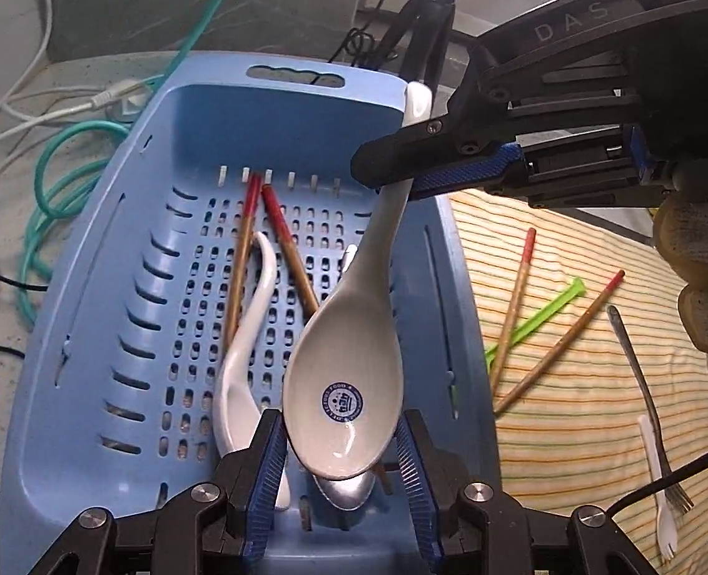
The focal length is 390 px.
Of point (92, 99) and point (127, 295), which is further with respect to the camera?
point (92, 99)

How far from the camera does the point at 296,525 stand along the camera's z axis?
15.4 cm

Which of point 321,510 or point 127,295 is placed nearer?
point 321,510

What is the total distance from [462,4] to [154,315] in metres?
0.450

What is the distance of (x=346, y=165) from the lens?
286mm

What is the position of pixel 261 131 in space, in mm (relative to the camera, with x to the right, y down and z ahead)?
(-65, -114, 257)

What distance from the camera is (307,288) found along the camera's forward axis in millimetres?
229

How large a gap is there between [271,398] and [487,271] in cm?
15.8

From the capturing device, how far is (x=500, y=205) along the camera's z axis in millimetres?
291

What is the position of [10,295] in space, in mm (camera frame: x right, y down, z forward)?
(-238, -2, 189)

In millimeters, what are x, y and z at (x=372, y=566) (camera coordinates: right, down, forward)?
(7, 86, 97)

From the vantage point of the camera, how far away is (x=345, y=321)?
0.130 m

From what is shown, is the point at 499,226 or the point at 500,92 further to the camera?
the point at 499,226

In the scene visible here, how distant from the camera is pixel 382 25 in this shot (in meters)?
0.359

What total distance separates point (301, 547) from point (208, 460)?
3.45 inches

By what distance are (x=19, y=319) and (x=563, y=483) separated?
13.93 inches

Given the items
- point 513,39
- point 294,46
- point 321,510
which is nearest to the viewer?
point 513,39

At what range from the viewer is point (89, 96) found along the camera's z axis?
326 millimetres

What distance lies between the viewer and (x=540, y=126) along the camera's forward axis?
0.311ft

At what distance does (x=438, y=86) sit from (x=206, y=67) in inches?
10.22

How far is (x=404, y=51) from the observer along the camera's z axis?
12.22 inches

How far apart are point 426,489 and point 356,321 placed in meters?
0.064

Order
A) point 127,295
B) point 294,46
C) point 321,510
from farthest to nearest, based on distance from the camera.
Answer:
point 294,46 > point 127,295 > point 321,510
